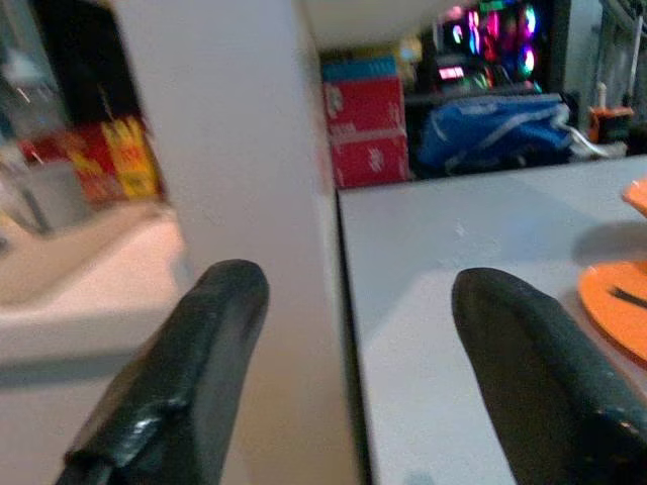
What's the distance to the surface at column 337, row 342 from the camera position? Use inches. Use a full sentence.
The depth at the surface at column 337, row 342 is 10.4in.

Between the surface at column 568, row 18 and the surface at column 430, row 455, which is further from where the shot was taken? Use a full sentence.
In terms of distance to the camera, between the surface at column 430, row 455 and the surface at column 568, row 18 the larger belongs to the surface at column 568, row 18.

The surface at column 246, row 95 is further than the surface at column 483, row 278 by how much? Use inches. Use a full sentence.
The extra depth of the surface at column 246, row 95 over the surface at column 483, row 278 is 4.9in.

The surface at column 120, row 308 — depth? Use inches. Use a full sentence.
The picture puts the surface at column 120, row 308 at a depth of 10.2in.

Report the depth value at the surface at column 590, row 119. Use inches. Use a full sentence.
The estimated depth of the surface at column 590, row 119 from the camera is 33.7in.

